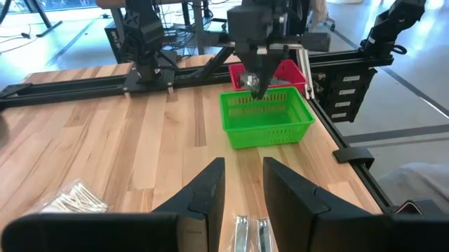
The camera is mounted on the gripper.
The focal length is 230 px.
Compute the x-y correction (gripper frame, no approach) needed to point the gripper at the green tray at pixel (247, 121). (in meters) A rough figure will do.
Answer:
You'd move 0.03 metres to the right and 0.09 metres down.
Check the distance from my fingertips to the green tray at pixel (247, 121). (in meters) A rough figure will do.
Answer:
Distance from the fingertips to the green tray at pixel (247, 121): 0.36 metres.
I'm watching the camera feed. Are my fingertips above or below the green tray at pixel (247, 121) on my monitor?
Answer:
The fingertips appear below the green tray at pixel (247, 121) in the camera image.
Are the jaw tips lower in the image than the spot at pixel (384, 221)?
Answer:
No.
